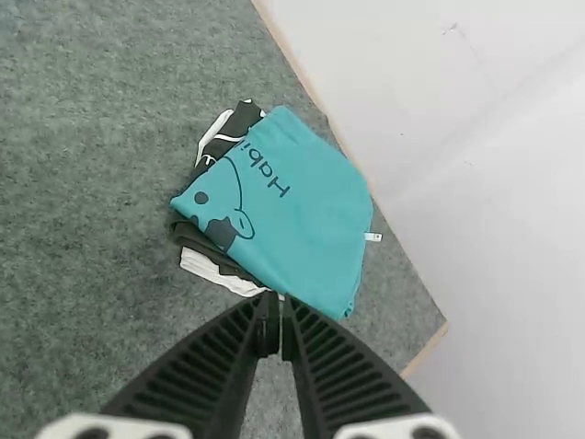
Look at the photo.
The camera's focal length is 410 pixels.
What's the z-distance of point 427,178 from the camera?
50.1 cm
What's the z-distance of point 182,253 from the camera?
31.2 cm
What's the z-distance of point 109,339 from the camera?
25.6 cm
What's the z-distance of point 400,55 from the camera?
47.4 cm
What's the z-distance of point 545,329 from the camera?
48.4 cm
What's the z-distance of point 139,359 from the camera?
26.1 cm
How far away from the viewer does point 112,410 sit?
7.8 cm
